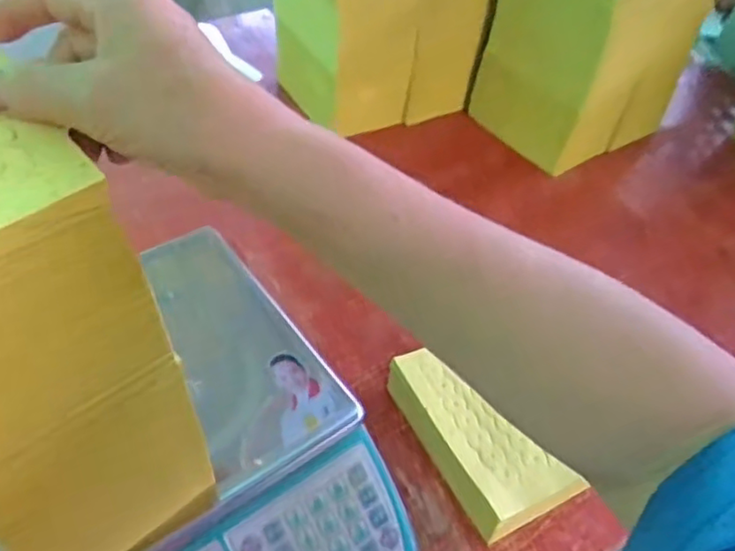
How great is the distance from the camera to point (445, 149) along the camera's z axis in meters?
0.877

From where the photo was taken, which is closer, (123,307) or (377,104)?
(123,307)

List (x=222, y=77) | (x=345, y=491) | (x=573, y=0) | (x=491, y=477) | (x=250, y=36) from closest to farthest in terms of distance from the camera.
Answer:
(x=222, y=77) < (x=345, y=491) < (x=491, y=477) < (x=573, y=0) < (x=250, y=36)

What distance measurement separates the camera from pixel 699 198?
2.709 ft

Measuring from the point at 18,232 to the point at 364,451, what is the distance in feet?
1.004

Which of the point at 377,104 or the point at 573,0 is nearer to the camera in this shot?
the point at 573,0

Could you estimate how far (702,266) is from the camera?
2.547 feet

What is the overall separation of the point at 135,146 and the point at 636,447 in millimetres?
243

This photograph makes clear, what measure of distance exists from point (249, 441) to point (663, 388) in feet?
0.889

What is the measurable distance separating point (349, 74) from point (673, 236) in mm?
448

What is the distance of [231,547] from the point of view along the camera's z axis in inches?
16.38

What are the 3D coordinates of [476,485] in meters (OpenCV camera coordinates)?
(0.085, 0.166, 0.508)

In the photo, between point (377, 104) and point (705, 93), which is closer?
point (377, 104)

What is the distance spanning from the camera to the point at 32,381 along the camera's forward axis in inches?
10.81

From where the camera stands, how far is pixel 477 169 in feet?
2.869

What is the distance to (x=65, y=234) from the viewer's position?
0.814ft

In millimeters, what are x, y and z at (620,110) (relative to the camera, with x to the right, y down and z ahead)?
(316, -207, 810)

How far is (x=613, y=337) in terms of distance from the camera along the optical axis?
275mm

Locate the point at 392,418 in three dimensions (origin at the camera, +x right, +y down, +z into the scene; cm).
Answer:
(2.2, 13.1, 58.4)

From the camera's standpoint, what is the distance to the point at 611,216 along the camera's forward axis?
830 millimetres

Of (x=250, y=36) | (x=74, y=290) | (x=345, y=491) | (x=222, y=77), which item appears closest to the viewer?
(x=222, y=77)

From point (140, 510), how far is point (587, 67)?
63.6cm

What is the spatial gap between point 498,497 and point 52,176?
0.404m
